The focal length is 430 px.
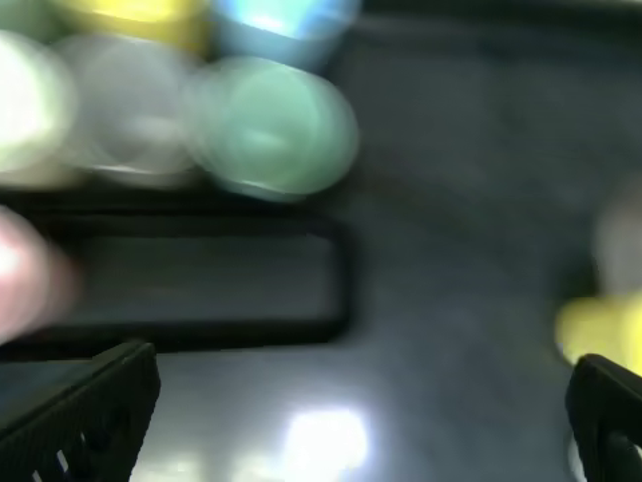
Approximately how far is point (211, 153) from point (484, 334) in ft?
0.828

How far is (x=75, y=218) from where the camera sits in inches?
11.82

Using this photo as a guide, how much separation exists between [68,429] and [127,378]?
0.018m

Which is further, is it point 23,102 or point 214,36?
point 214,36

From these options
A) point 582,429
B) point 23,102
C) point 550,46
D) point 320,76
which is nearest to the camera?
point 582,429

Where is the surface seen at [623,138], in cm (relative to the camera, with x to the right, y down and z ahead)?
(28.7, -9.7, 39.5)

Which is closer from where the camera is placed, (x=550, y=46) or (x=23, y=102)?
(x=23, y=102)

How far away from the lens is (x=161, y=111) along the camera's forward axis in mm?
283

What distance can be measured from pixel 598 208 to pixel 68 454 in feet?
1.413

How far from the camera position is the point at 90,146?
284mm

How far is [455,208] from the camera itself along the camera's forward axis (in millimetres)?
357

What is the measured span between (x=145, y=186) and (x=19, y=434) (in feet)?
0.876

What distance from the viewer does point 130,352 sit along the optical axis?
0.094m

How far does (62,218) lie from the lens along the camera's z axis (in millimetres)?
298

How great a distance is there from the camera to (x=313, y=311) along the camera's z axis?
12.71 inches

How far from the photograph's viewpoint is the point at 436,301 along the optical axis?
1.124 ft

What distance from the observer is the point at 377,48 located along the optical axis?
363 mm

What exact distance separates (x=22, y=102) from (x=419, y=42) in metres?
0.294

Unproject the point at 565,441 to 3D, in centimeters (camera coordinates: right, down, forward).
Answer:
(20.1, 16.5, 34.6)

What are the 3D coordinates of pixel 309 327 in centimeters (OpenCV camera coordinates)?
(-0.8, 6.4, 32.0)

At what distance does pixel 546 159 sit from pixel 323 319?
0.805 feet

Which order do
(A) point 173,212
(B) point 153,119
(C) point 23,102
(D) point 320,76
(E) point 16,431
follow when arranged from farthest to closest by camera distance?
(D) point 320,76 > (A) point 173,212 > (B) point 153,119 > (C) point 23,102 > (E) point 16,431

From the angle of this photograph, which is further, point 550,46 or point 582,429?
point 550,46
